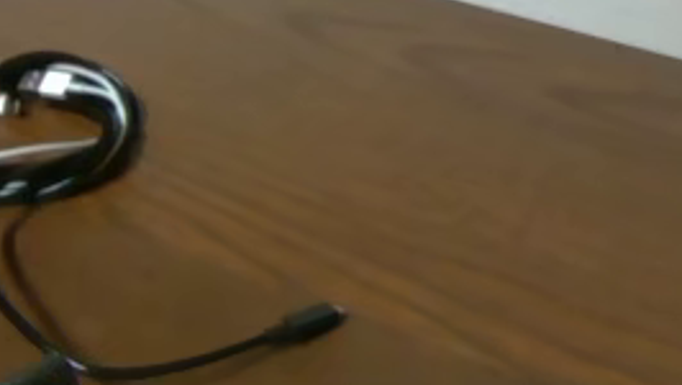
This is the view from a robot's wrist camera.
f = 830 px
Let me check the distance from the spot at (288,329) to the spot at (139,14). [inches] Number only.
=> 12.8
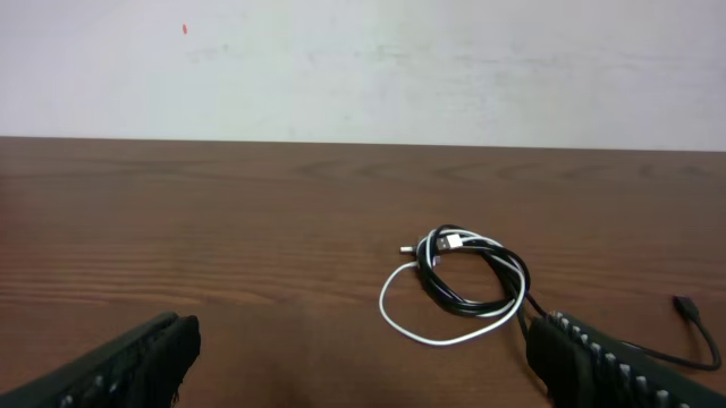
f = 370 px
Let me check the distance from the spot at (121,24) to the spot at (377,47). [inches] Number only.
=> 14.3
